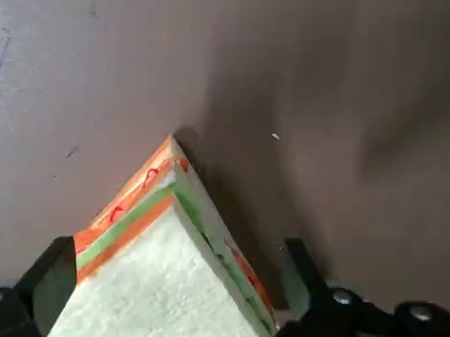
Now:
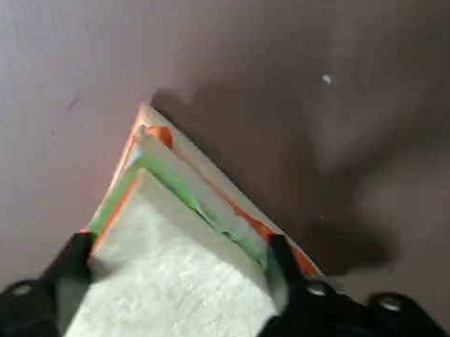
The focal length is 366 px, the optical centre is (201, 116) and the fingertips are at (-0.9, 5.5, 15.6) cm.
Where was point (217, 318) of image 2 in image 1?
[192, 329]
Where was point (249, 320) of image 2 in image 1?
[219, 334]
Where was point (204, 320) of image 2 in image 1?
[181, 329]
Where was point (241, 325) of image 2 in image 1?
out of view
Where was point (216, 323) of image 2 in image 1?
[190, 333]
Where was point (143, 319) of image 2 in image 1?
[128, 324]
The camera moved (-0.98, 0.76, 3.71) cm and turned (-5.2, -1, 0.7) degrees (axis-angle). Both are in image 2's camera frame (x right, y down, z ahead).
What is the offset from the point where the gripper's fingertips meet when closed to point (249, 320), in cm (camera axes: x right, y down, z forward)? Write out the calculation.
Match in image 1: (219, 334)
Lens distortion: small
Without the rotation = (219, 334) rotated by (5.2, 1, -0.7) degrees = (227, 291)
Parallax in y = 291 - 320 = -29 px
Pixels from centre = 291 - 116 = 175 px
Depth = (focal length · move down - pixels from centre · move ahead) / parallax = (366 · 0.76 - 175 · 3.71) / (-29) = (278.16 - 649.25) / (-29) = -371.09 / (-29) = 12.8 cm
Right of the camera = (x - centre x) · depth / focal length = (249 - 201) · 12.8 / 366 = 1.7 cm
Down from the camera = (y - centre y) · depth / focal length = (320 - 116) · 12.8 / 366 = 7.1 cm
Offset = (right, down, depth) - fingertips = (1.7, 7.1, 12.8) - (-0.9, 5.5, 15.6) = (2.6, 1.6, -2.8) cm
Between the fingers? maybe
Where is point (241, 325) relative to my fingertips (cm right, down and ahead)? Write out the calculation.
Match in image 1: out of view, so can't triangulate
Estimated depth ≈ 13.8 cm
Right of the camera = (x - centre x) · depth / focal length = (241 - 201) · 13.8 / 366 = 1.5 cm
Down from the camera = (y - centre y) · depth / focal length = (325 - 116) · 13.8 / 366 = 7.9 cm
Offset = (right, down, depth) - fingertips = (1.5, 7.9, 13.8) - (-0.9, 5.5, 15.6) = (2.4, 2.4, -1.8) cm
Between the fingers? no
